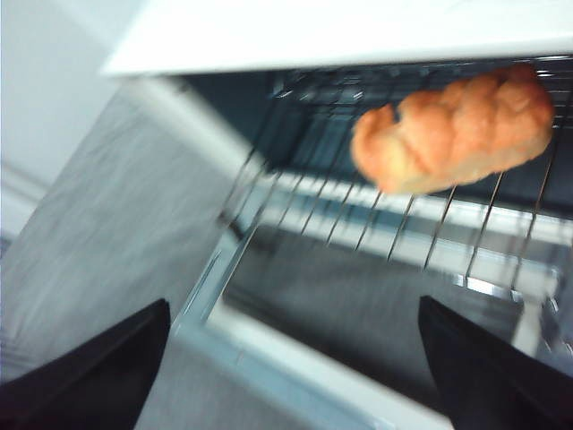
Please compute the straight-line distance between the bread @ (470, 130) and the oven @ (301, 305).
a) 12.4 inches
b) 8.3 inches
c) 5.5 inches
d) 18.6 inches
b
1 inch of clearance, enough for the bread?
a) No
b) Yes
a
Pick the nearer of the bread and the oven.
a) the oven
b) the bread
b
